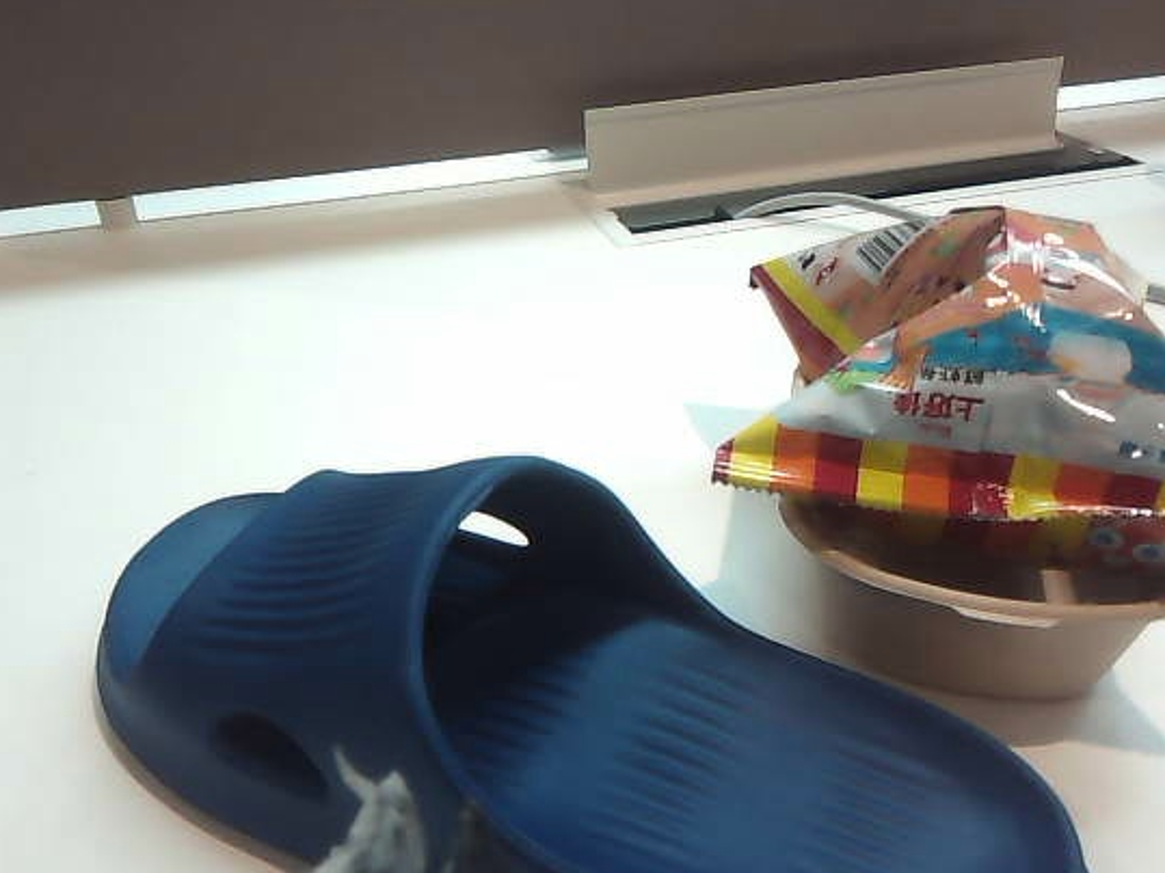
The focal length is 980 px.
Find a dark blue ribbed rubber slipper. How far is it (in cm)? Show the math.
Position in the image: (576, 724)
Opposite edges: (102, 707), (936, 707)
Size in the image = 936 - 102 = 834 px
True size ≈ 22.6 cm
Depth = focal length · true size / size in the image = 980 · 22.6 / 834 = 26.6 cm
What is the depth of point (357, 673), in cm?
21.9
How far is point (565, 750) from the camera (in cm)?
24.7
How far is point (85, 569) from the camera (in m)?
0.356
